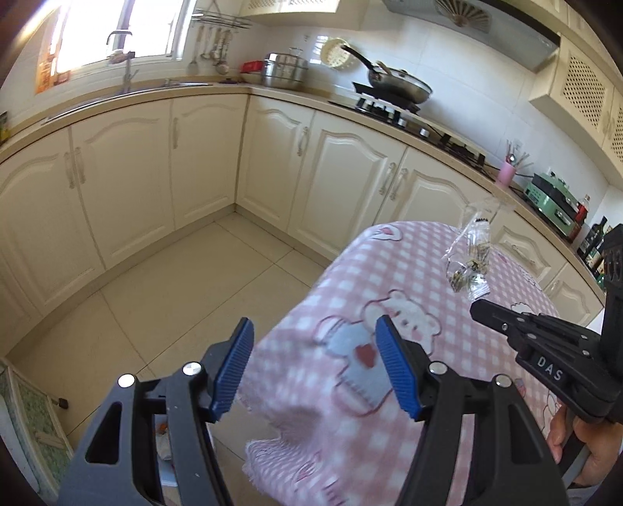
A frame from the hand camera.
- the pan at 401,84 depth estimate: 78.9 cm
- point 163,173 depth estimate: 83.3 cm
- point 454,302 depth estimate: 24.3 cm
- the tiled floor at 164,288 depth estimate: 91.9 cm
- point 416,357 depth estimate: 8.3 cm
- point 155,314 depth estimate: 82.0 cm
